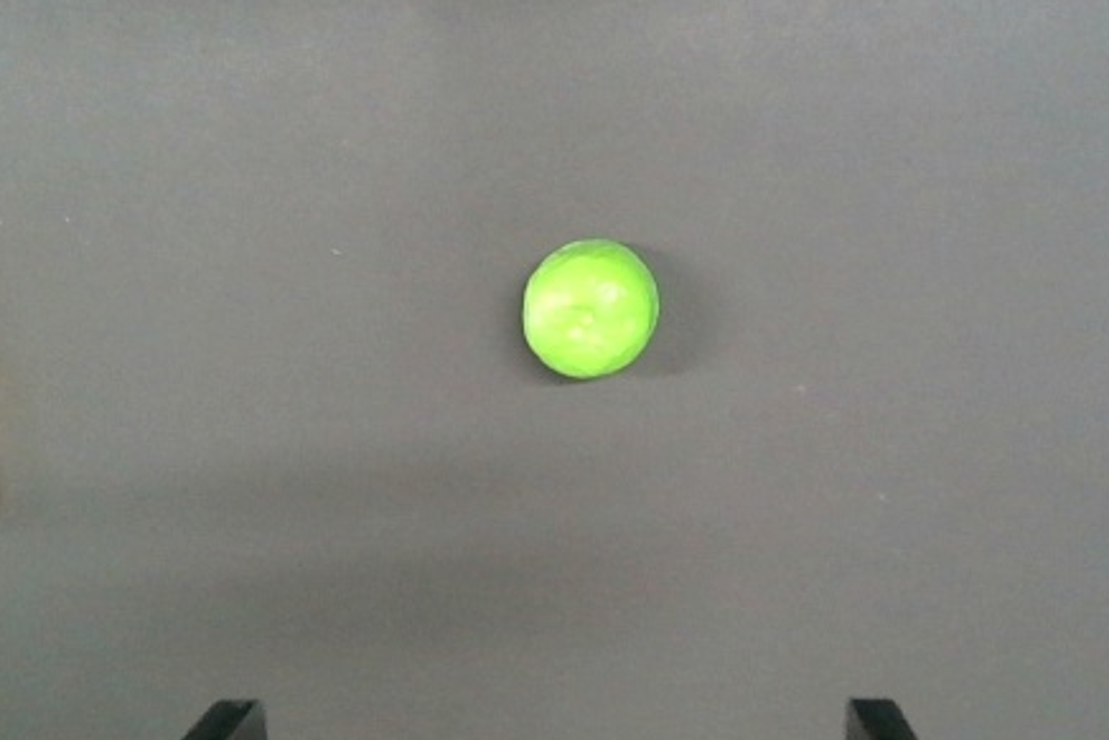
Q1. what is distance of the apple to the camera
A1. 20.2 inches

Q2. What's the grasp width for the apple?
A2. 3.0 inches

